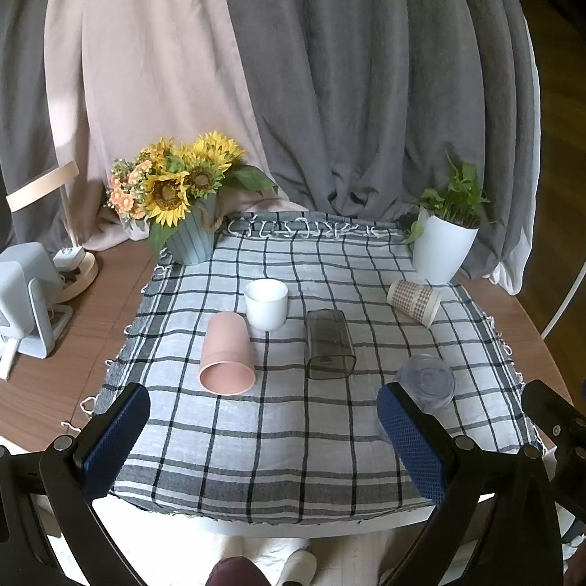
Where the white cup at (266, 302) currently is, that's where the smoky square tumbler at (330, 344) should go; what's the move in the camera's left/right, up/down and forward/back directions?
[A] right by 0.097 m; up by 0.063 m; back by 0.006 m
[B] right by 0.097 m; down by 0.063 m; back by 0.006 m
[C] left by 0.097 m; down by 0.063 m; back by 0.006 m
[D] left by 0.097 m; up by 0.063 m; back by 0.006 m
D
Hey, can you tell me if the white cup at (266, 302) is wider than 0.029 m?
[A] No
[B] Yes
B
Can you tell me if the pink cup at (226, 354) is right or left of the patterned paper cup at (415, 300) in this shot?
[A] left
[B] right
A
